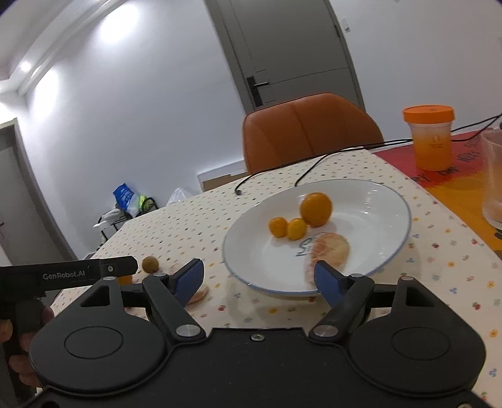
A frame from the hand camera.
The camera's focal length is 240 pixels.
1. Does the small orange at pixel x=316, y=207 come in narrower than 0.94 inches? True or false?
False
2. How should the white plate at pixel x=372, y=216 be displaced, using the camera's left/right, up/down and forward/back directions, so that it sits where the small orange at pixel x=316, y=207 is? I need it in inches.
Left by 2.6 inches / up by 0.4 inches / forward by 0.6 inches
